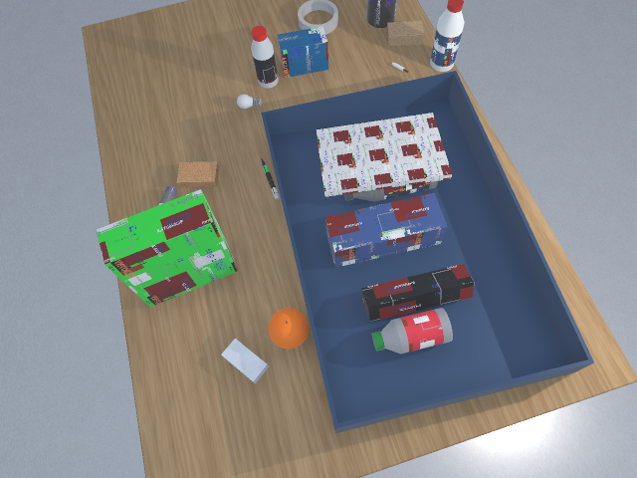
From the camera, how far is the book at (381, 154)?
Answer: 95.1 cm
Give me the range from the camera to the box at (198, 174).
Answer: 100.7 cm
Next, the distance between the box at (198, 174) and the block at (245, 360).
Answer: 38.5 cm
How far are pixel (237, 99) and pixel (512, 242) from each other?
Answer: 62.7 cm
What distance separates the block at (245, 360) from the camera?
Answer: 84.3 cm
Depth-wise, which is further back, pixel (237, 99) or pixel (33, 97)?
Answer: pixel (33, 97)
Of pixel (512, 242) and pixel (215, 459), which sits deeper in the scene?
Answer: pixel (512, 242)
